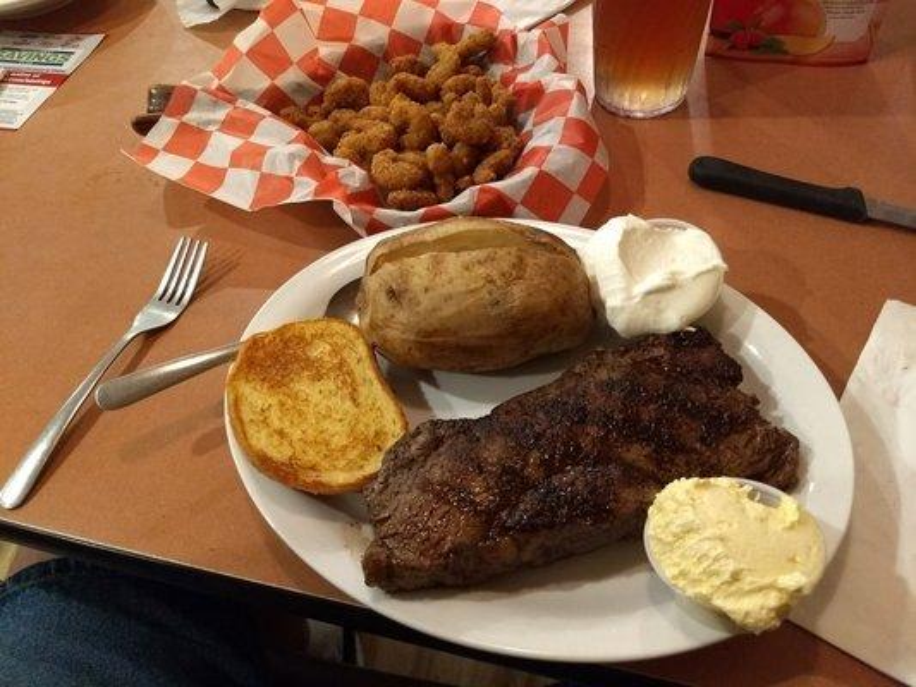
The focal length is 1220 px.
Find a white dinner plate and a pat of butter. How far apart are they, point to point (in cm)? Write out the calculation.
White dinner plate: pixel (566, 588), depth ≈ 56.5 cm
Pat of butter: pixel (734, 548), depth ≈ 51.1 cm
Gap across the image ≈ 7.1 cm
Depth gap = 56.5 - 51.1 = 5.4 cm
Total distance = √(gap across the image² + depth gap²) = √(7.1² + 5.4²) = 8.9 cm
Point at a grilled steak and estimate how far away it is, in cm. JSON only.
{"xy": [566, 464], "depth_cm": 56.3}
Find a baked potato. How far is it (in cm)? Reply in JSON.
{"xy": [473, 296], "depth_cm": 61.9}
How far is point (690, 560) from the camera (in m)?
0.518
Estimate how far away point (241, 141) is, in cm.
78.7
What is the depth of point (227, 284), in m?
0.734
